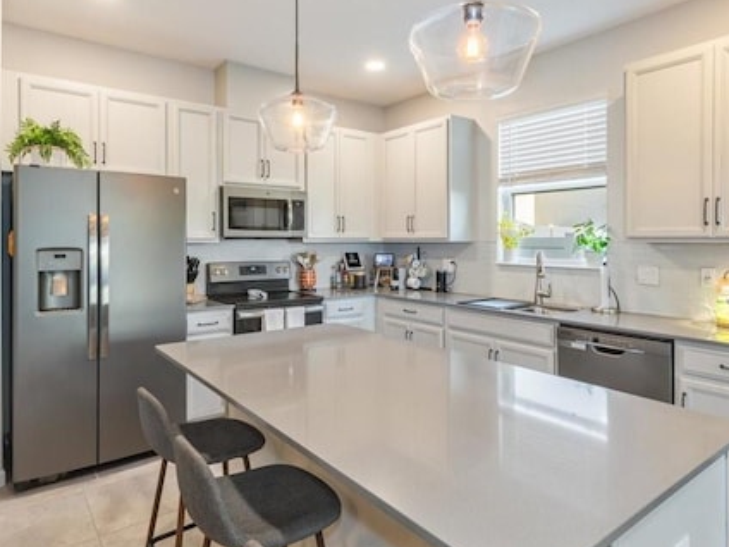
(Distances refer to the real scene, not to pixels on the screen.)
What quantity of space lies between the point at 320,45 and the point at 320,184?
4.04 feet

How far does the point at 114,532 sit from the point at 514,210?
3.44 m

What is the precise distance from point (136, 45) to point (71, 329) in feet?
7.00

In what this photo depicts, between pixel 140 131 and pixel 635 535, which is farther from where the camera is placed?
pixel 140 131

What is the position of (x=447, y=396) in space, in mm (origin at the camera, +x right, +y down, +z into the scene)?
(270, 396, 1659)

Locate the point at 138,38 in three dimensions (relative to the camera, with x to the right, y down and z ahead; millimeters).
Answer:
(-1626, -1692, 3490)

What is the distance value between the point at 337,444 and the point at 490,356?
95.0 inches

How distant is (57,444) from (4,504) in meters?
0.36

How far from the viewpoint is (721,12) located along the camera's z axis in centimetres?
282

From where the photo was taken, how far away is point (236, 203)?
3.97 metres

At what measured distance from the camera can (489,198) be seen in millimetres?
4209

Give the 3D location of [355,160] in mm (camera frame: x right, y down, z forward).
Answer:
(-92, -1072, 4677)

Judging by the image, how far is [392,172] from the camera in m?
4.65

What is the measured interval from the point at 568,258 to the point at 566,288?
0.23m

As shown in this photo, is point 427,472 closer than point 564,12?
Yes

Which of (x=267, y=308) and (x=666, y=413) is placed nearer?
(x=666, y=413)

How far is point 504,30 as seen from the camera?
5.21 feet

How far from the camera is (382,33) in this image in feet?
11.3

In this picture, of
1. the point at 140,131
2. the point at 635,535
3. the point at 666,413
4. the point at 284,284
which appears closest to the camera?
the point at 635,535

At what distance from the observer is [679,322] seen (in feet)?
9.67

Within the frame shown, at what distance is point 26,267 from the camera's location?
109 inches

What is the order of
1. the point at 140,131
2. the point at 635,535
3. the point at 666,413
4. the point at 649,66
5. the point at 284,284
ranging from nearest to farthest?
the point at 635,535, the point at 666,413, the point at 649,66, the point at 140,131, the point at 284,284

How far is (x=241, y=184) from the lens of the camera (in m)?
4.02
